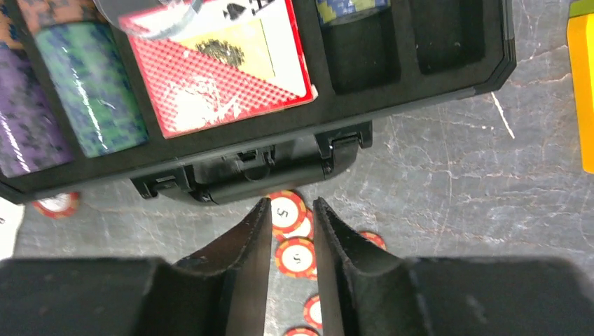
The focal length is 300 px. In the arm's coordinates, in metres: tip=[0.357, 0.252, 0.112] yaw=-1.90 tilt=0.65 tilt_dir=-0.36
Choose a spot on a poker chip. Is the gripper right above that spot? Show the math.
Poker chip: pixel (295, 252)
Where the gripper would land: (290, 165)
Offset right in the image ≈ 0.004 m
Offset up in the image ≈ -0.083 m
Image right, in the arm's axes = (cos(yaw), sin(yaw)) = (cos(-1.90), sin(-1.90)) = (-0.323, -0.946)
Image up, in the arm's axes = (-sin(yaw), cos(yaw)) = (0.946, -0.323)
Move = offset right · image right + offset up · image up = 0.004 · (-0.323, -0.946) + (-0.083) · (0.946, -0.323) = (-0.080, 0.023) m
Goal = tip + move = (0.357, 0.252) + (-0.080, 0.023) = (0.277, 0.275) m
Distance to move = √((-0.080)² + 0.023²) = 0.083 m
Lined up (within 0.02 m)? 0.083 ≥ 0.02, so no
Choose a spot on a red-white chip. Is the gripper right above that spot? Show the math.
Red-white chip: pixel (58, 206)
Where the gripper would land: (290, 165)
Offset right in the image ≈ -0.198 m
Offset up in the image ≈ -0.041 m
Image right, in the arm's axes = (cos(yaw), sin(yaw)) = (cos(-1.90), sin(-1.90)) = (-0.323, -0.946)
Image up, in the arm's axes = (-sin(yaw), cos(yaw)) = (0.946, -0.323)
Move = offset right · image right + offset up · image up = -0.198 · (-0.323, -0.946) + (-0.041) · (0.946, -0.323) = (0.025, 0.201) m
Goal = tip + move = (0.357, 0.252) + (0.025, 0.201) = (0.382, 0.453) m
Distance to move = √(0.025² + 0.201²) = 0.203 m
Lined up (within 0.02 m)? 0.203 ≥ 0.02, so no
